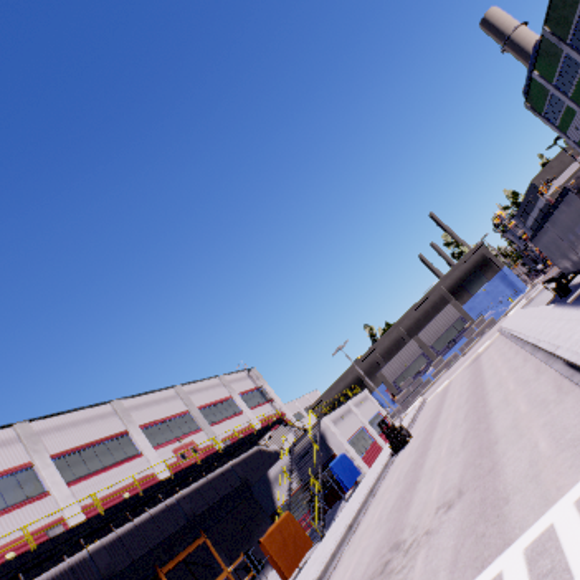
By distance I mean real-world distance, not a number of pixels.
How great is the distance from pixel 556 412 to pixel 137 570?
23593mm

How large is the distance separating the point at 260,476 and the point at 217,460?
7784 millimetres

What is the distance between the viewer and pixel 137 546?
106 feet

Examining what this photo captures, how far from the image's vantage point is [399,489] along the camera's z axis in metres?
23.4

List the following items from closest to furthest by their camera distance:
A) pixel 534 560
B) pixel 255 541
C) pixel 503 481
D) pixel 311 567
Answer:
pixel 534 560 < pixel 503 481 < pixel 311 567 < pixel 255 541

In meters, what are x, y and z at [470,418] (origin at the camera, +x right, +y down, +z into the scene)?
(7.88, 5.33, 23.25)

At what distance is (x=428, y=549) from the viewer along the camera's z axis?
12.8 metres

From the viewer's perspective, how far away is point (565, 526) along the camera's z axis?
7884 millimetres

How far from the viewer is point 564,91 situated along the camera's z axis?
44.8m

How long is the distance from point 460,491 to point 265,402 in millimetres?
44492

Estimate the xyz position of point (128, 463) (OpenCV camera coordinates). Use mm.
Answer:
(-9751, 10301, 36146)

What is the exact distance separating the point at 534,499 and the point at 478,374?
1098 inches

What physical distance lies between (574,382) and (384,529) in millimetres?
8802

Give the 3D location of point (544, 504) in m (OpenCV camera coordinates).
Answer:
(4.31, 3.49, 9.15)

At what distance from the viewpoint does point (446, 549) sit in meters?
11.7

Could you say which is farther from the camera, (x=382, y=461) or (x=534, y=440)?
(x=382, y=461)

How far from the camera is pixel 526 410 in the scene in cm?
1575

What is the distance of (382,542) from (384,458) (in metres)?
21.3

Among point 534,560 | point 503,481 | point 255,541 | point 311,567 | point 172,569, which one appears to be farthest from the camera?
point 255,541

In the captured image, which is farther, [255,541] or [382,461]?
[255,541]

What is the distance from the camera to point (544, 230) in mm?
23196

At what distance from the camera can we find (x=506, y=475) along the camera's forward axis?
1230cm

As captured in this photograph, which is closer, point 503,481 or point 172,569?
point 503,481
